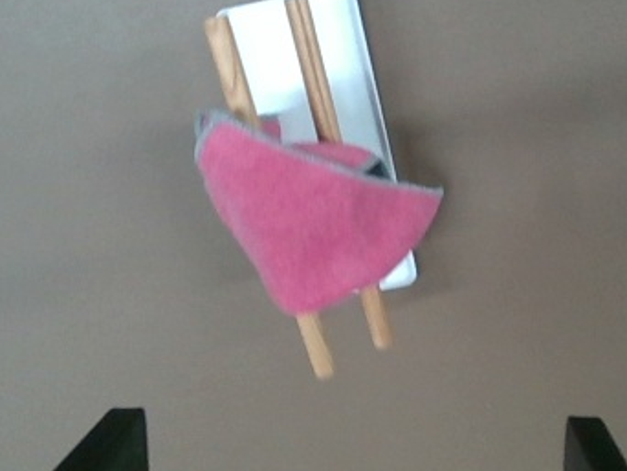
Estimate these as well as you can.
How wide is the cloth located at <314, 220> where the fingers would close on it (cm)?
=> Around 9.2 centimetres, I'd say.
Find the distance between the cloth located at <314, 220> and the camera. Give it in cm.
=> It's roughly 42.5 centimetres from the lens.
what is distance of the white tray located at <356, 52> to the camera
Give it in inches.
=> About 20.7 inches.
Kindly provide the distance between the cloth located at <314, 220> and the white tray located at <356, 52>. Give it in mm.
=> Estimated: 157 millimetres.
